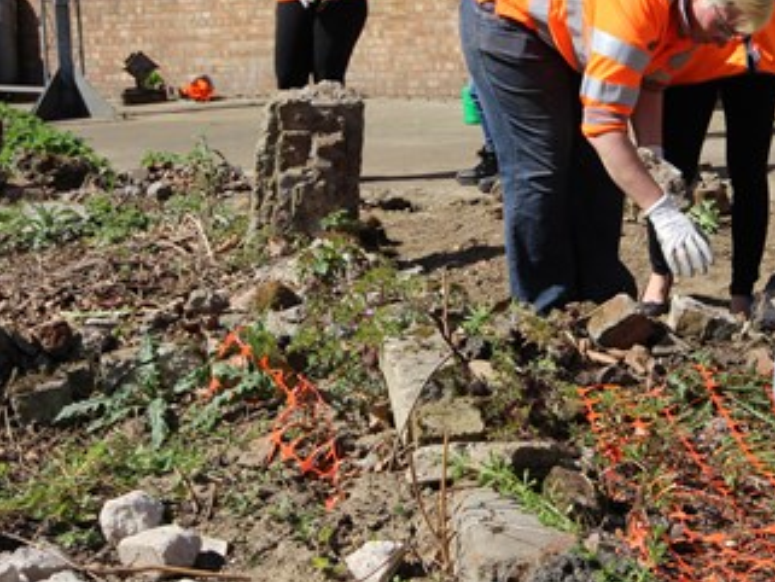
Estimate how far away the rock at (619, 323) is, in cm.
378.7
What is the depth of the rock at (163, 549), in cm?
267.2
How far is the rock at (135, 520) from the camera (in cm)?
284.4
